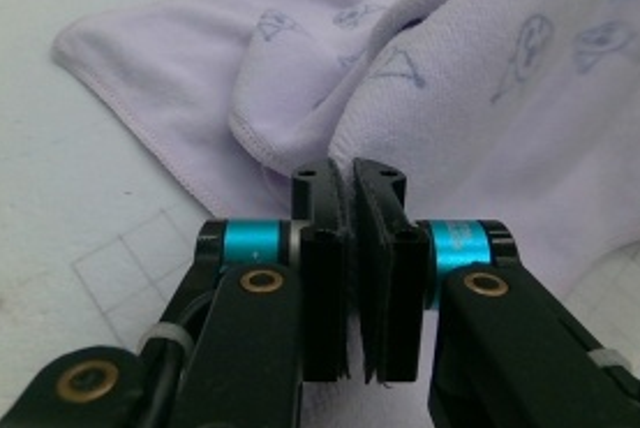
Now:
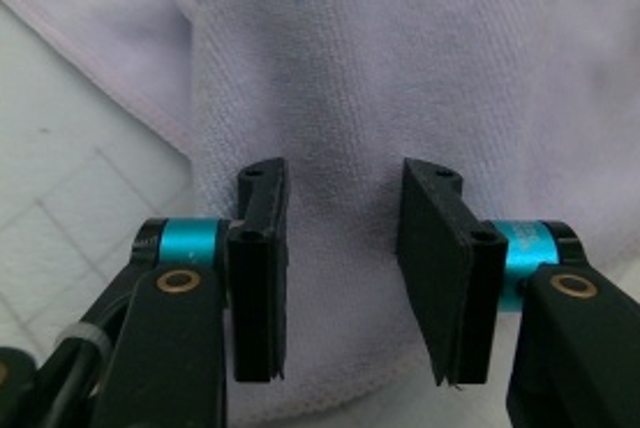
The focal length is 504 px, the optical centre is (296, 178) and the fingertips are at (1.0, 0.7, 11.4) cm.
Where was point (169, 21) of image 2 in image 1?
[220, 137]
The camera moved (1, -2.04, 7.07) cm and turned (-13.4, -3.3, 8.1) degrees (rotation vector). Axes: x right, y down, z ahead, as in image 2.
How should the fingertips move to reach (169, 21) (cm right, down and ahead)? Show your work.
Same point in image 1: (220, 137)
Lens distortion: small
Without the rotation = (220, 137) rotated by (13.4, 3.3, -8.1) degrees = (233, 25)
Shift in x = 233 − 169 = 64 px
Pixels from centre = 233 − 296 = -63 px
Depth = (focal length × move right − pixels from centre × move ahead) / shift = (504 × 1 − (-63) × 7.07) / 64 = (504 − (-445.41)) / 64 = 949.41 / 64 = 14.8 cm
Right of the camera = (x − centre x) × depth / focal length = (169 − 296) × 14.8 / 504 = -3.7 cm
Down from the camera = (y − centre y) × depth / focal length = (21 − 178) × 14.8 / 504 = -4.6 cm
Offset = (right, down, depth) − fingertips = (-3.7, -4.6, 14.8) − (1.0, 0.7, 11.4) = (-4.7, -5.3, 3.4) cm
Between the fingers? no
